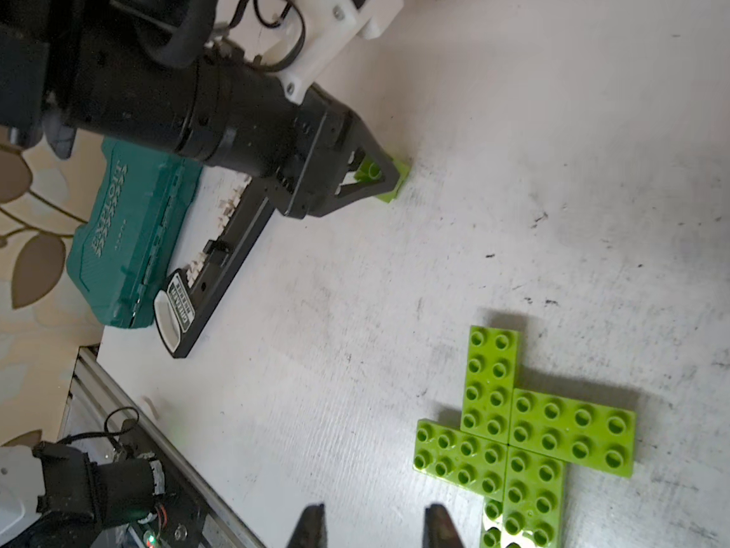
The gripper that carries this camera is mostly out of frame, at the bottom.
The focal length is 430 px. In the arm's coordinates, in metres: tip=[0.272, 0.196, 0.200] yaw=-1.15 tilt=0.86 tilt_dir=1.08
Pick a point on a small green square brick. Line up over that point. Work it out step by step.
Small green square brick: pixel (579, 432)
Where the gripper would land: (563, 439)
Error right in the picture ≈ 0.008 m
Error up in the picture ≈ 0.004 m
Picture right, in the arm's axes = (cos(yaw), sin(yaw)) = (cos(-1.15), sin(-1.15)) = (0.408, -0.913)
Picture up, in the arm's axes = (-sin(yaw), cos(yaw)) = (0.913, 0.408)
Move = error right × picture right + error up × picture up = 0.008 × (0.408, -0.913) + 0.004 × (0.913, 0.408) = (0.007, -0.006) m
New position = tip + move = (0.272, 0.196) + (0.007, -0.006) = (0.279, 0.190) m
Distance to move = √(0.007² + (-0.006)²) = 0.009 m
Lined up to begin with (within 0.02 m)? 0.009 < 0.02, so yes
